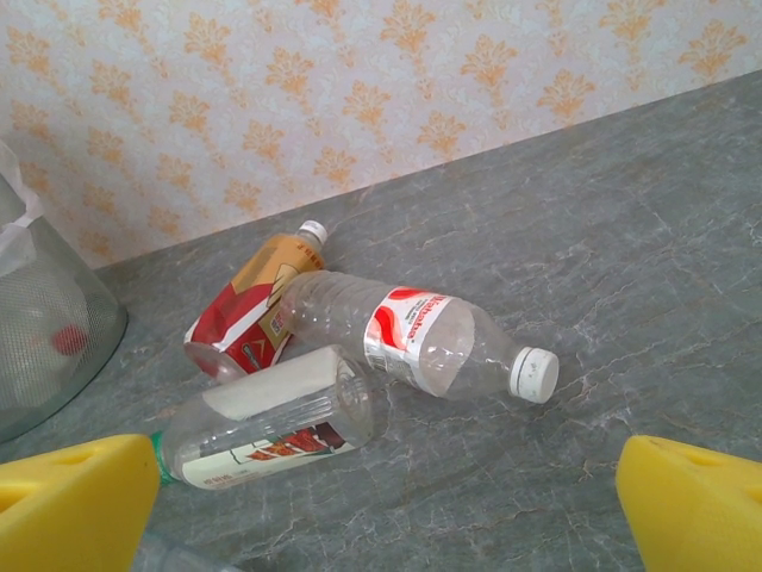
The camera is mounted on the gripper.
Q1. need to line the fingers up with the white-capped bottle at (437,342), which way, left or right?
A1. right

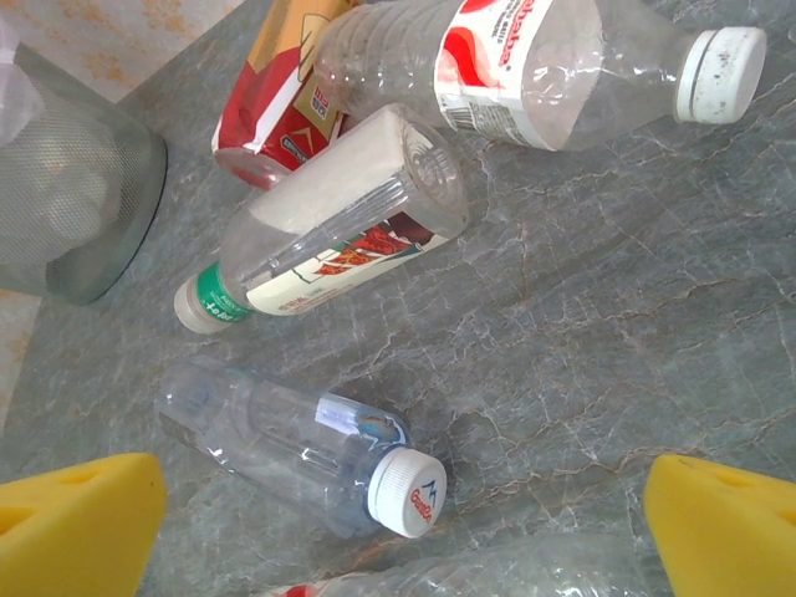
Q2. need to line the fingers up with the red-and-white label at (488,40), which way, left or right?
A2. right

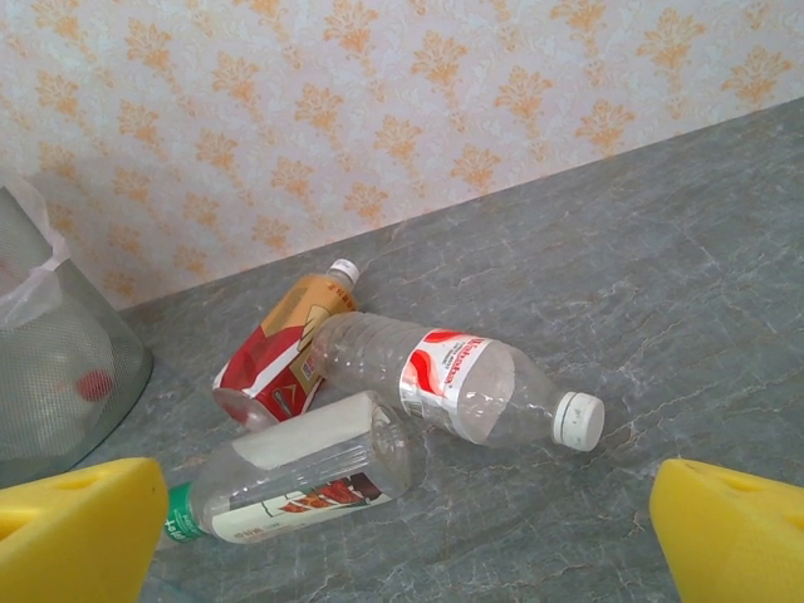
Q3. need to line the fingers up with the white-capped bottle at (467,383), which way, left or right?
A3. right

